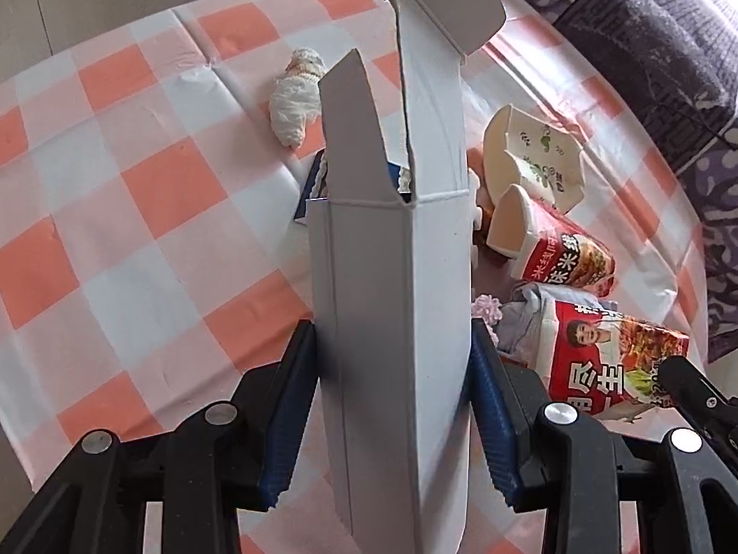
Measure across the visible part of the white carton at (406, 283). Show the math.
Real size ≈ 3.9 cm
Edges: (313, 276), (469, 288)
Size in the image = √((469 - 313)² + (288 - 276)²) = 156 px
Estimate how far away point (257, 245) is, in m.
0.252
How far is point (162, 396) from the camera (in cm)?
19.7
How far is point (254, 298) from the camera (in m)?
0.238
